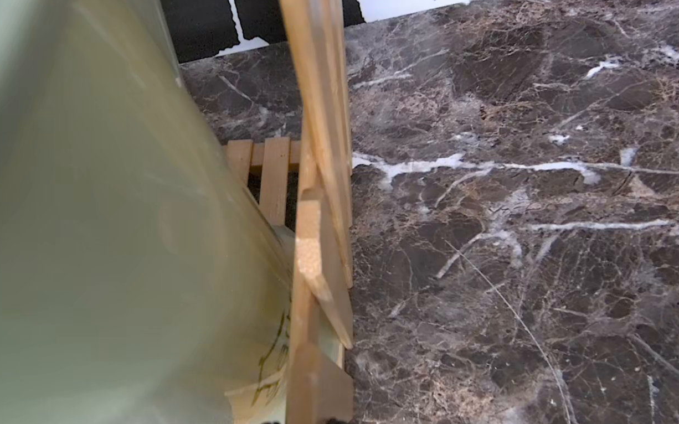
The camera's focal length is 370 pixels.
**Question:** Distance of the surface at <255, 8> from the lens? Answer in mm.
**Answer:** 331 millimetres.

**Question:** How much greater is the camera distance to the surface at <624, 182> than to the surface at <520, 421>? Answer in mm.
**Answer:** Roughly 53 millimetres.

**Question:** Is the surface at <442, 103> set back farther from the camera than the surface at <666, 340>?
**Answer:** Yes.

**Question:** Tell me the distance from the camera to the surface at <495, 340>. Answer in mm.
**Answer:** Roughly 237 millimetres.

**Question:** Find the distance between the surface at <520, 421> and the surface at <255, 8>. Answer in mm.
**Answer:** The distance is about 349 millimetres.

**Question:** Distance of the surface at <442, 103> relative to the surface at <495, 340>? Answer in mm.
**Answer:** roughly 168 millimetres

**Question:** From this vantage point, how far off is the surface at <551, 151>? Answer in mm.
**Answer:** Its depth is about 285 millimetres.

